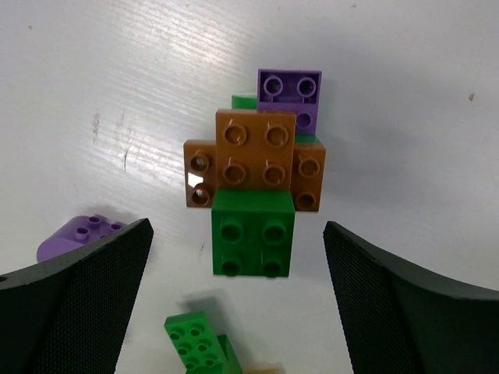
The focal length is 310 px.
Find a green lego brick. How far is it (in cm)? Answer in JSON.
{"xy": [252, 220], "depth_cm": 11.5}
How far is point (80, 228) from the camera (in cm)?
20.7
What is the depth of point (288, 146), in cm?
12.2
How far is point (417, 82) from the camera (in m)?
0.183
